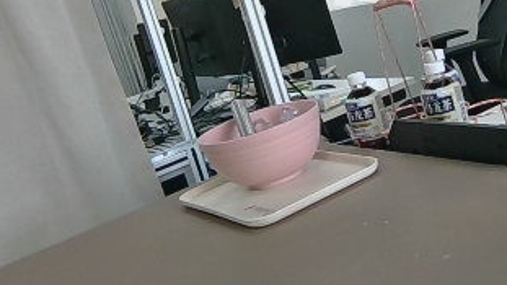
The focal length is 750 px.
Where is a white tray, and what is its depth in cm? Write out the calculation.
Location: (333, 171)
Edge pixels: (203, 211), (375, 166)
Apparent span = sqrt((375 - 203)^2 + (211 - 166)^2) = 178 px
True span: about 25.9 cm
Depth = focal length * true span / apparent span = 750 * 25.9 / 178 = 109.1 cm
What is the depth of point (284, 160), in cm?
112.3
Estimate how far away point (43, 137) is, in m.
1.741
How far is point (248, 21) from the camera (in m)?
1.385
